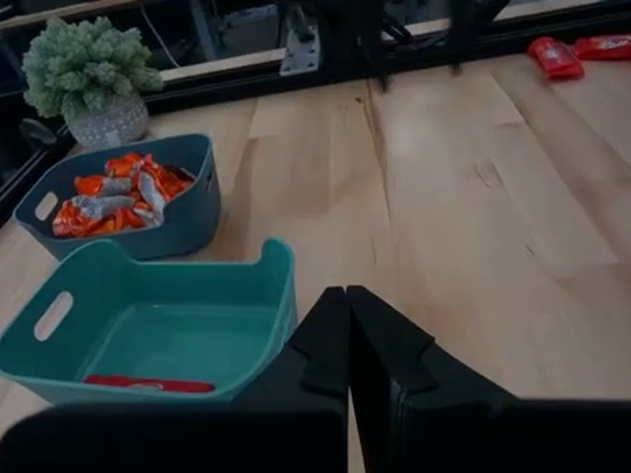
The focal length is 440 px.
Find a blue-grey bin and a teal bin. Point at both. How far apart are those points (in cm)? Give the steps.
Blue-grey bin: pixel (184, 233), depth: about 33.8 cm
Teal bin: pixel (184, 322), depth: about 29.6 cm
Difference across the image: about 6.0 cm
Depth difference = 33.8 - 29.6 = 4.2 cm
Straight-line distance = sqrt(difference across the image^2 + depth difference^2) = sqrt(6.0^2 + 4.2^2) = 7.3 cm
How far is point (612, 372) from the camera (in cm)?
21.6
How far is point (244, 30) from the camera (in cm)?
335.7
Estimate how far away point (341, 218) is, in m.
0.35
